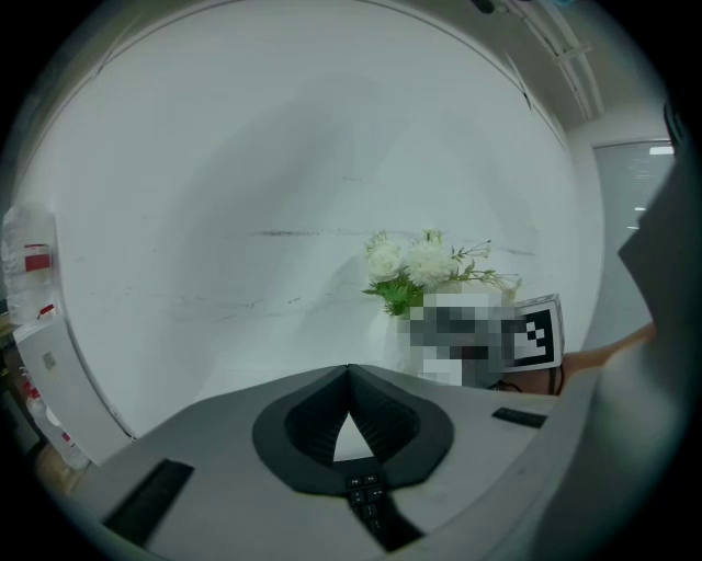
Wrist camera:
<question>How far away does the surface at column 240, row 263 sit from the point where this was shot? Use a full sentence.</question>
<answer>In this image, the depth of the surface at column 240, row 263 is roughly 11.5 in.</answer>
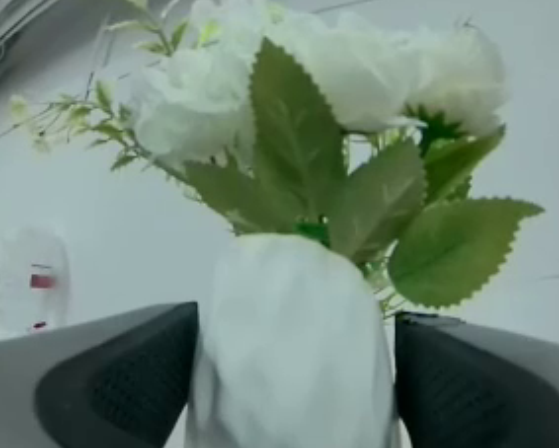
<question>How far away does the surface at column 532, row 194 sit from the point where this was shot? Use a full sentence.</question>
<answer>In this image, the depth of the surface at column 532, row 194 is roughly 29.5 in.</answer>
